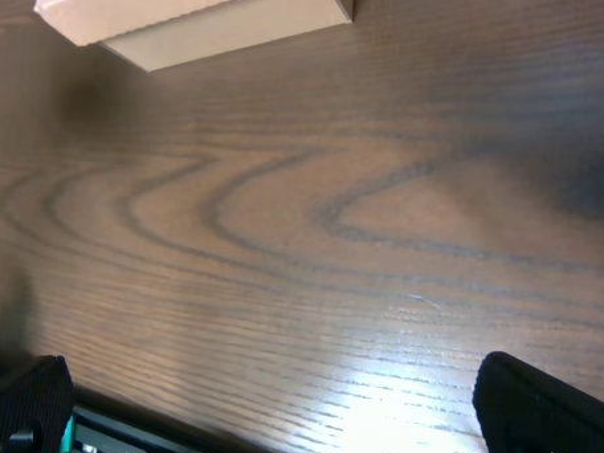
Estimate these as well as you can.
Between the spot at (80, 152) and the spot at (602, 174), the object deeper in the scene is the spot at (80, 152).
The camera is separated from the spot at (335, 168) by 286 millimetres.
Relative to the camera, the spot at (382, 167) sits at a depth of 273 millimetres.
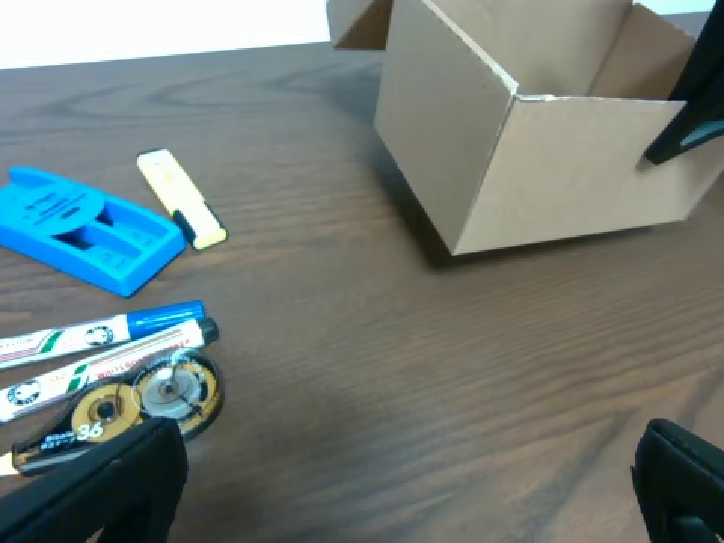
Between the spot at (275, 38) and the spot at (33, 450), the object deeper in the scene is the spot at (275, 38).
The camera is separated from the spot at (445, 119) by 249 millimetres.
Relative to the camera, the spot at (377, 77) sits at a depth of 529 millimetres.
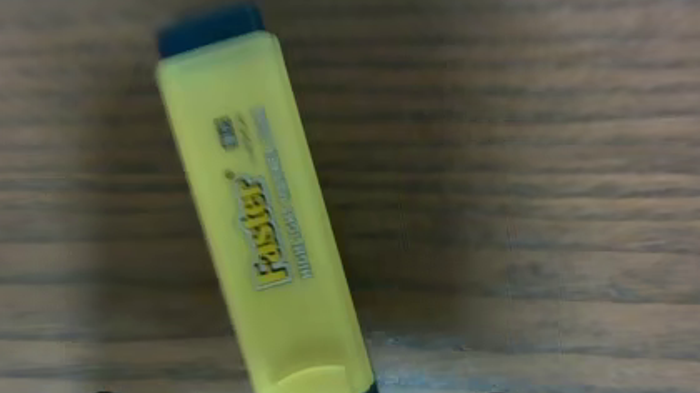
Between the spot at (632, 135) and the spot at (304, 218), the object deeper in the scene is the spot at (632, 135).
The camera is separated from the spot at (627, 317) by 127 millimetres.
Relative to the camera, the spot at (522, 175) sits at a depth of 125 millimetres.
